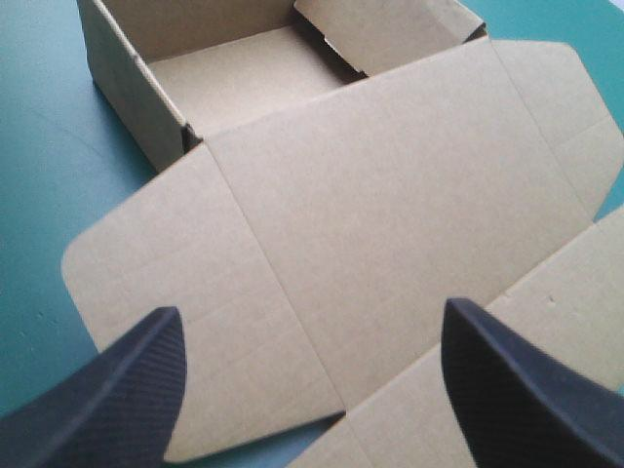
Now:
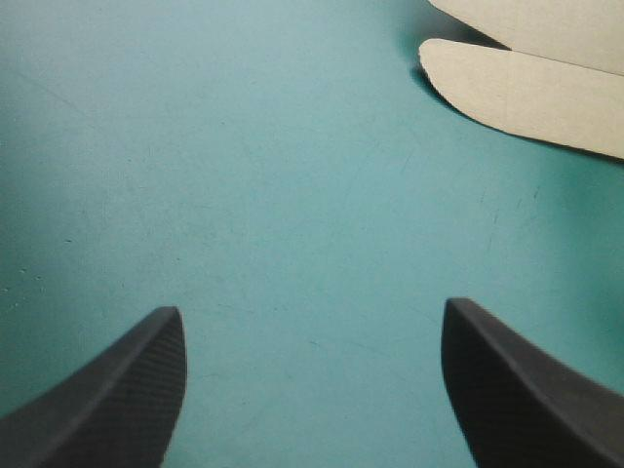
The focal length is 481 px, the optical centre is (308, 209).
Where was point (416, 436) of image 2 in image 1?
out of view
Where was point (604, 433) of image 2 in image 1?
on the gripper
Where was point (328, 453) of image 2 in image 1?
out of view
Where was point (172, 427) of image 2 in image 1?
on the gripper
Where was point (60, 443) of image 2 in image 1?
on the gripper
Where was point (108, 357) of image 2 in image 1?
on the gripper
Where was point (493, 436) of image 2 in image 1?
on the gripper
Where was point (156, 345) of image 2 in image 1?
on the gripper
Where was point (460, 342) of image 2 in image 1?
on the gripper
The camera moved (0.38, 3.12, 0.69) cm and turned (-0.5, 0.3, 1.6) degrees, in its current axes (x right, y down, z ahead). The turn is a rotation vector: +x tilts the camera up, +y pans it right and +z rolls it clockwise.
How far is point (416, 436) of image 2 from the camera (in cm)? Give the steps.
Match in image 1: out of view, so can't triangulate
Depth by eye ≈ 26.2 cm
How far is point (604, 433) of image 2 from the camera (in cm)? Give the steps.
Match in image 1: it moves with the camera, so can't triangulate
Depth by eye ≈ 6.4 cm
